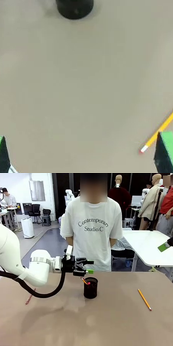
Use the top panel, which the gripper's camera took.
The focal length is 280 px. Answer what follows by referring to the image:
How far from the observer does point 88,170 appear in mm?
515

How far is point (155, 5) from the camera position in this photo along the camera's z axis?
576 mm

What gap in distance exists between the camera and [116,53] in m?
0.56

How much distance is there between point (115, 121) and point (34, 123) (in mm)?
159

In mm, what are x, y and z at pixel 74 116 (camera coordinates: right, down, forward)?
(-23, 58, 540)

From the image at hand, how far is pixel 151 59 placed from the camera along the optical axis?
551 mm

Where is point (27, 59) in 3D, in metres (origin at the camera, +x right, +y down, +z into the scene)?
(-0.123, -0.056, 0.575)

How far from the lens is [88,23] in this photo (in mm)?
581

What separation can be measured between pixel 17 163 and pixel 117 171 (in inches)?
7.67

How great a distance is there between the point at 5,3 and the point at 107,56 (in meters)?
0.27

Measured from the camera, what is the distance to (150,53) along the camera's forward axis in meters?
0.55

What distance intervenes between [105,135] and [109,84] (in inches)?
3.92

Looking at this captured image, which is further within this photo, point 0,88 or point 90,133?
point 0,88

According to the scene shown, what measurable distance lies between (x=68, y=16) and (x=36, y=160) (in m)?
0.30

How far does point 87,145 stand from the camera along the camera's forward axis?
525mm

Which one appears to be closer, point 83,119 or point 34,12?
point 83,119

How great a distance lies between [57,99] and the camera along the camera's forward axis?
0.55m

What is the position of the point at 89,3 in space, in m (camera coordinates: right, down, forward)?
(0.006, -0.169, 0.551)

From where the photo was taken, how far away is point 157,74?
1.781 feet

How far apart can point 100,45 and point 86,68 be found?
0.188 ft

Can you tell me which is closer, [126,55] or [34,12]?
[126,55]
